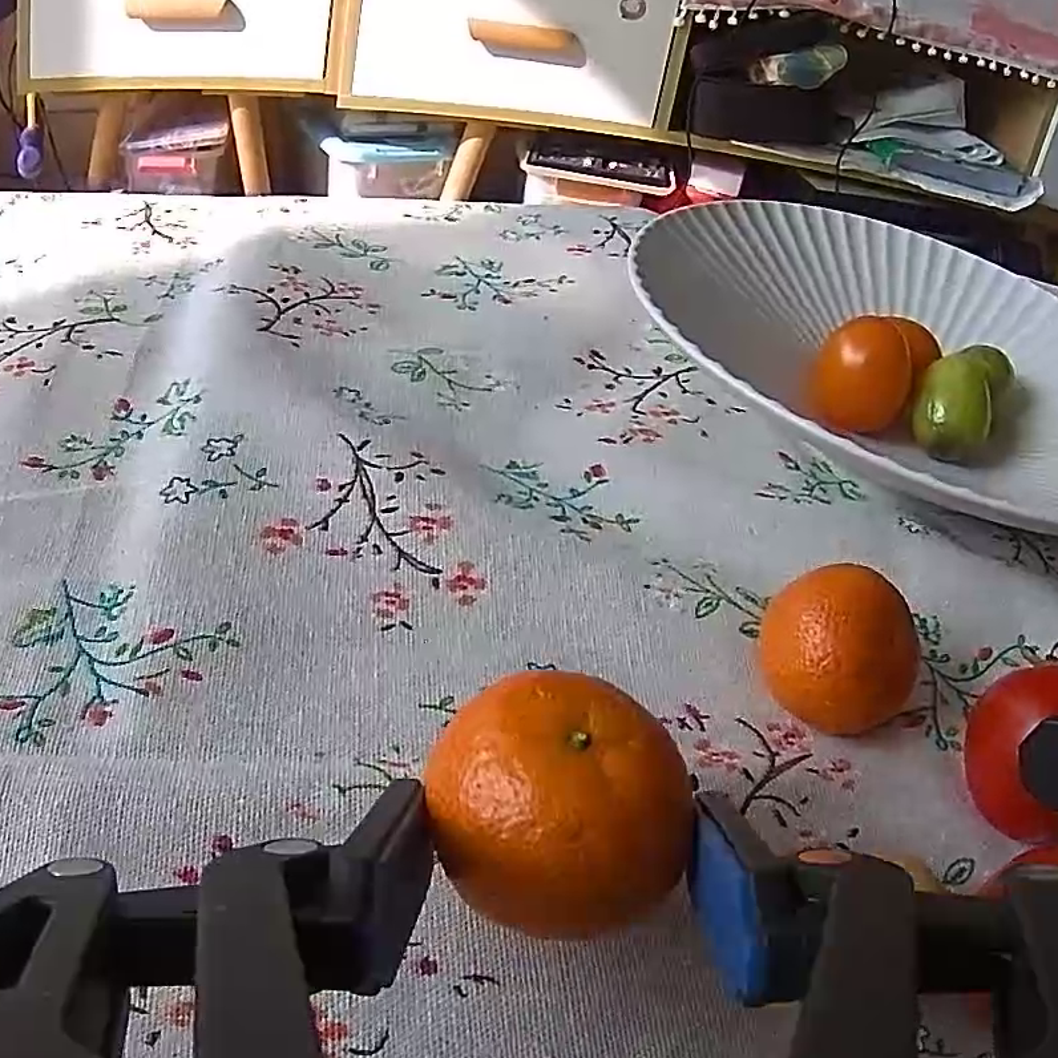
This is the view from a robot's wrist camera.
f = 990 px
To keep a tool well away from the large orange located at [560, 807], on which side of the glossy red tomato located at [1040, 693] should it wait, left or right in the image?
right
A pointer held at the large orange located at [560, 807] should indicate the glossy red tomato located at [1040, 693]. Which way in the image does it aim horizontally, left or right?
right
